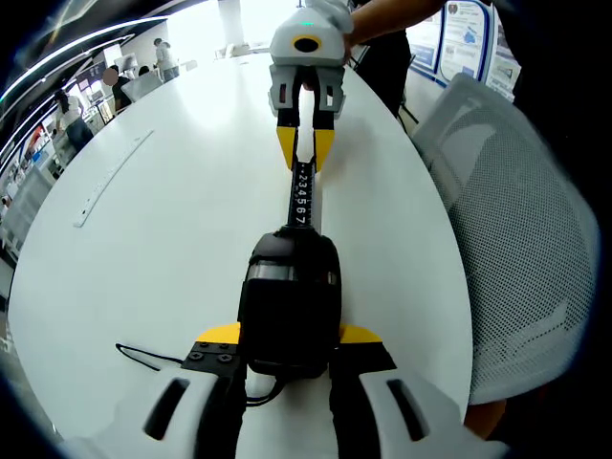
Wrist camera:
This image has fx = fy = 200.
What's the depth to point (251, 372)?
It's about 12.6 cm away.
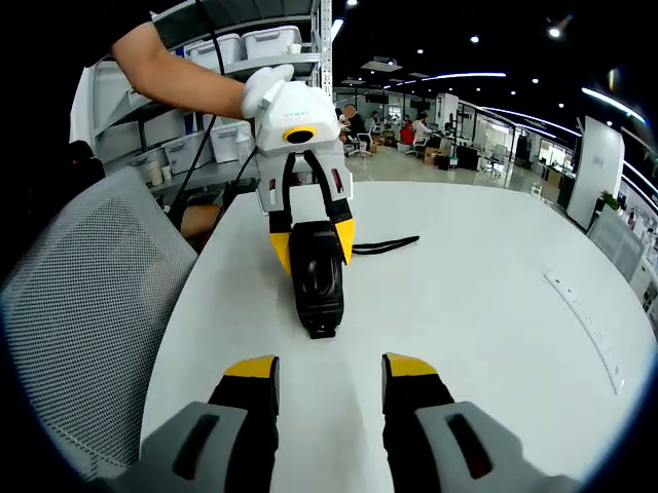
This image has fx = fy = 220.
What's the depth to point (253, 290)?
It's about 24.7 cm away.
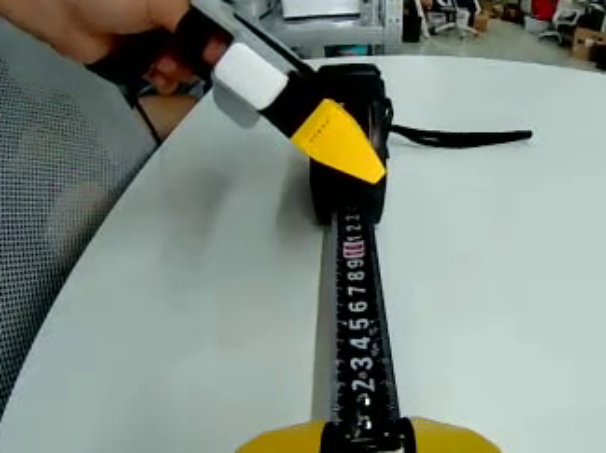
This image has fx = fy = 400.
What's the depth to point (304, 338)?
It's about 17.9 cm away.
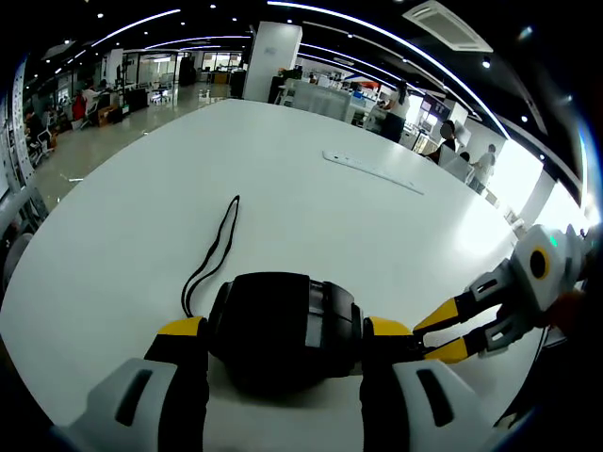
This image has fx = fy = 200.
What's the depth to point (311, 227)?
It's about 24.5 cm away.
